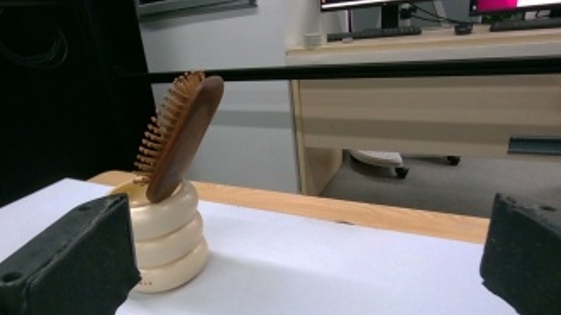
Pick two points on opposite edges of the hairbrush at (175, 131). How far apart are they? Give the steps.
Physical size: about 11.9 cm
Edges: (146, 192), (203, 73)
Size in pixels = sqrt((203 - 146)^2 + (192 - 73)^2) = 132 px
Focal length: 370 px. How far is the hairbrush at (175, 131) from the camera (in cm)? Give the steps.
Distance = focal length * physical size / size in pixels = 370 * 11.9 / 132 = 33.4 cm
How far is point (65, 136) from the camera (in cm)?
153.6
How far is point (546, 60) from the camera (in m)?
0.87
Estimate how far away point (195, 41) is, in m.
1.61
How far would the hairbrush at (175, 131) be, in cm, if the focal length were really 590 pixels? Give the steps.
Distance = focal length * physical size / size in pixels = 590 * 11.9 / 132 = 53.2 cm
